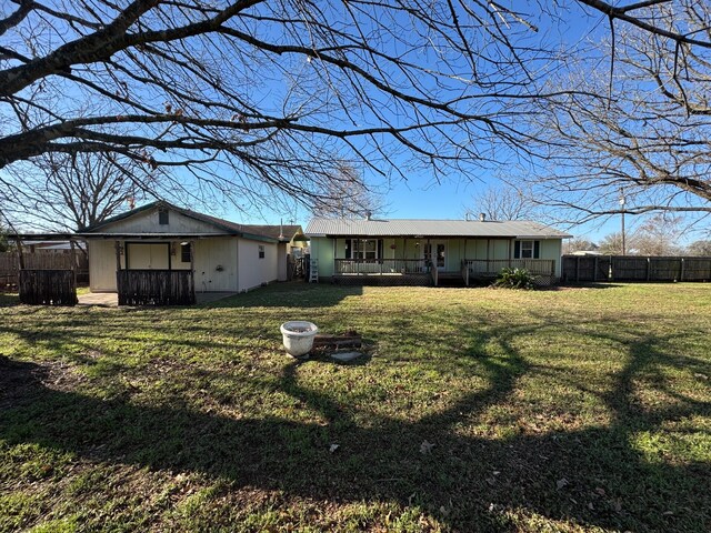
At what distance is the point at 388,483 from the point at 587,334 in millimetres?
6170

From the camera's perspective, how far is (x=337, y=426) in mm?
3188

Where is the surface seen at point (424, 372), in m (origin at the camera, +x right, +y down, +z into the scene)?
(0.94, 1.44, 4.57)

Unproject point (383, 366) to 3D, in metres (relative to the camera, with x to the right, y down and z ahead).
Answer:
(0.40, 1.43, 4.79)

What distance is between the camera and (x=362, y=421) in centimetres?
329

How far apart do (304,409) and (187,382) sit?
174cm

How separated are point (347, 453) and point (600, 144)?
8609 millimetres

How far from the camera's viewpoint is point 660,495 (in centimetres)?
232

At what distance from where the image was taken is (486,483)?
2.44m

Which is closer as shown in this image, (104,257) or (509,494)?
(509,494)

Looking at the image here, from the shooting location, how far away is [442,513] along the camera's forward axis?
2.17 m

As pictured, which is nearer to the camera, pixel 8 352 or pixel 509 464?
pixel 509 464

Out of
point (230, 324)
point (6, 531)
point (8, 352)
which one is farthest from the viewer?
point (230, 324)

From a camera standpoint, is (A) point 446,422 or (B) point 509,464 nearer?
(B) point 509,464

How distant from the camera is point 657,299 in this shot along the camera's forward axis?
12.1 metres

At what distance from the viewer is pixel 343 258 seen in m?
18.5

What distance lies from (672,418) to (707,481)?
1168mm

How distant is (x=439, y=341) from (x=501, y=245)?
15112 millimetres

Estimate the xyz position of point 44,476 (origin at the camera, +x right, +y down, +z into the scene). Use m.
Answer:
(-2.31, 1.57, 2.51)

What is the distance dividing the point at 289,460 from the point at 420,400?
5.38 feet

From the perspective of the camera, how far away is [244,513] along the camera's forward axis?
84.4 inches

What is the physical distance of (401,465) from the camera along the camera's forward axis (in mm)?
2621

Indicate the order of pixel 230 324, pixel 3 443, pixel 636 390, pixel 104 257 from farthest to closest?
pixel 104 257
pixel 230 324
pixel 636 390
pixel 3 443
